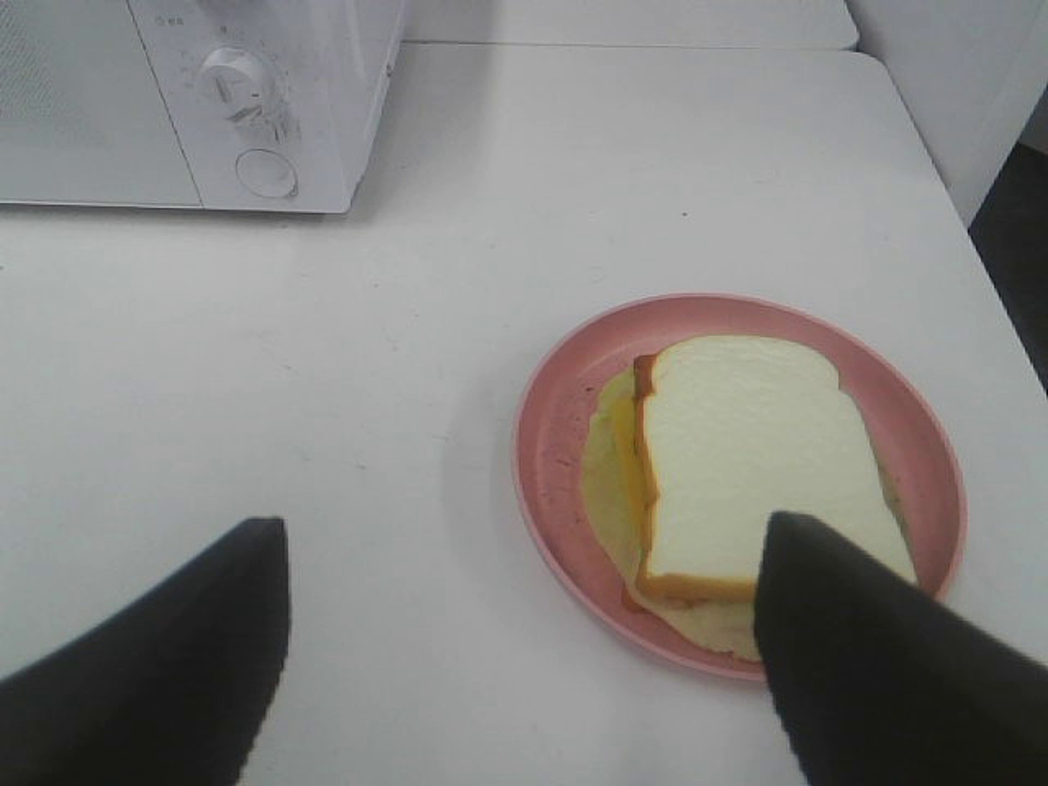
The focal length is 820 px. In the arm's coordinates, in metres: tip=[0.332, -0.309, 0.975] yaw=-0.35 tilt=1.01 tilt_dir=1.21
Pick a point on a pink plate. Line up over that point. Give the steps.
Pink plate: pixel (911, 446)
Spot straight below the gripper: below the picture
Offset right in the picture: about 0.198 m
Offset up in the picture: about 0.161 m
Picture right, in the arm's axes = (cos(yaw), sin(yaw)) = (cos(-0.35), sin(-0.35)) = (0.939, -0.343)
Picture up, in the arm's axes = (-sin(yaw), cos(yaw)) = (0.343, 0.939)
Move = offset right * picture right + offset up * picture up = 0.198 * (0.939, -0.343) + 0.161 * (0.343, 0.939) = (0.241, 0.083) m
Target = tip + move = (0.332, -0.309) + (0.241, 0.083) = (0.573, -0.226) m
Distance to move = sqrt(0.241^2 + 0.083^2) = 0.255 m
Already lined up (within 0.02 m)? 0.255 >= 0.02, so no
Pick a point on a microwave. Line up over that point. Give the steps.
Microwave: pixel (208, 105)
Spot straight below the gripper: below the picture
Offset right in the picture: about -0.161 m
Offset up in the picture: about 0.333 m
Picture right, in the arm's axes = (cos(yaw), sin(yaw)) = (cos(-0.35), sin(-0.35)) = (0.939, -0.343)
Picture up, in the arm's axes = (-sin(yaw), cos(yaw)) = (0.343, 0.939)
Move = offset right * picture right + offset up * picture up = -0.161 * (0.939, -0.343) + 0.333 * (0.343, 0.939) = (-0.037, 0.368) m
Target = tip + move = (0.332, -0.309) + (-0.037, 0.368) = (0.295, 0.059) m
Distance to move = sqrt((-0.037)^2 + 0.368^2) = 0.370 m
Already lined up (within 0.02 m)? 0.370 >= 0.02, so no
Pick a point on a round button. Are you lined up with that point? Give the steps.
Round button: pixel (267, 176)
Spot straight below the gripper: below the picture
Offset right in the picture: about -0.145 m
Offset up in the picture: about 0.346 m
Picture right, in the arm's axes = (cos(yaw), sin(yaw)) = (cos(-0.35), sin(-0.35)) = (0.939, -0.343)
Picture up, in the arm's axes = (-sin(yaw), cos(yaw)) = (0.343, 0.939)
Move = offset right * picture right + offset up * picture up = -0.145 * (0.939, -0.343) + 0.346 * (0.343, 0.939) = (-0.017, 0.375) m
Target = tip + move = (0.332, -0.309) + (-0.017, 0.375) = (0.315, 0.066) m
Distance to move = sqrt((-0.017)^2 + 0.375^2) = 0.375 m
Lined up (within 0.02 m)? 0.375 >= 0.02, so no
